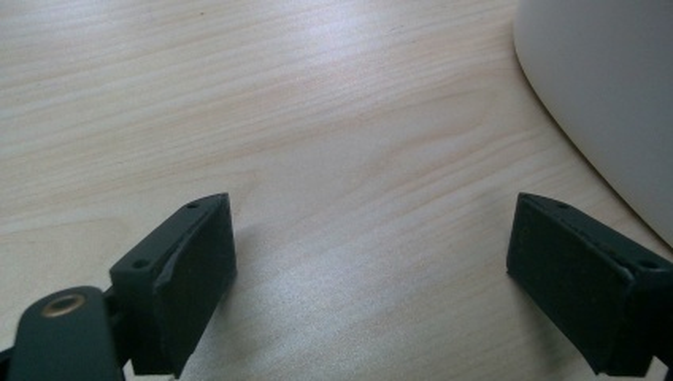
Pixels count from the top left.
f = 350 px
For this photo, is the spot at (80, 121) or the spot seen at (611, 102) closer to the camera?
The spot seen at (611, 102).
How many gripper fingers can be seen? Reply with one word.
Two
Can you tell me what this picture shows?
Two dark gripper fingers are held open over a light wood-grain surface, with part of a smooth, pale grey object at the upper right.
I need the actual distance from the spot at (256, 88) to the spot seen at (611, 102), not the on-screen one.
About 127 mm.
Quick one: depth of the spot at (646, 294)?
About 60 mm.
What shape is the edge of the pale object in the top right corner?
Smoothly curved
